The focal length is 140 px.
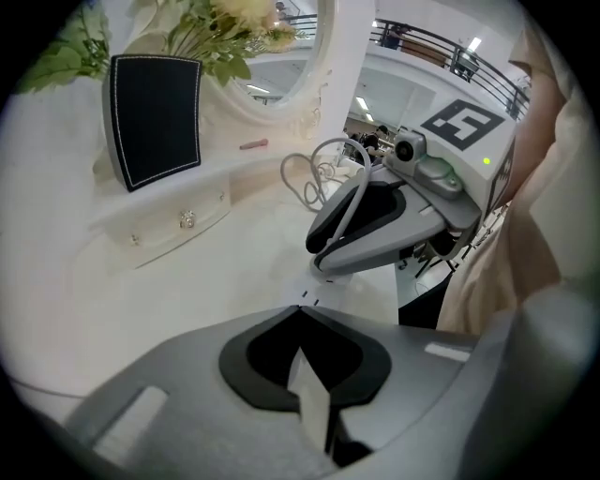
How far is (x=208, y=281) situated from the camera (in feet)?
0.47

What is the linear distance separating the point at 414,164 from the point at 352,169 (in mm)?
559

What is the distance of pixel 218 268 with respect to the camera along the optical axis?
6.26 inches

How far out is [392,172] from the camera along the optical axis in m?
0.12

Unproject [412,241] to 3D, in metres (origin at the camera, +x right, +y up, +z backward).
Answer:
(0.077, -0.002, -0.083)

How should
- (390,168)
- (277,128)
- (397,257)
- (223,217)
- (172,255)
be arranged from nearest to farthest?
1. (397,257)
2. (390,168)
3. (172,255)
4. (223,217)
5. (277,128)

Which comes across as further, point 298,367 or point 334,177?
point 334,177

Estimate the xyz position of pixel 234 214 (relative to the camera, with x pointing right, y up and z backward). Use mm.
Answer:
(-120, 43, -240)

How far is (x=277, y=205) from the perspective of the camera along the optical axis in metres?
0.29

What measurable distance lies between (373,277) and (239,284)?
7.58 inches

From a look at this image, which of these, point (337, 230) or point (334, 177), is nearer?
point (337, 230)

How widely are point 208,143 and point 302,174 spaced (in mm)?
292

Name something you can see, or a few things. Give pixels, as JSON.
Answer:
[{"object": "strip", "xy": [315, 404]}]

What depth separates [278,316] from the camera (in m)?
0.09

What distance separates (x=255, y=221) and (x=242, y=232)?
0.113ft

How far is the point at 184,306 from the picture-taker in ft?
0.38

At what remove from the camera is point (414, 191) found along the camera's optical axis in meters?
0.10

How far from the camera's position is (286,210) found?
0.931 feet
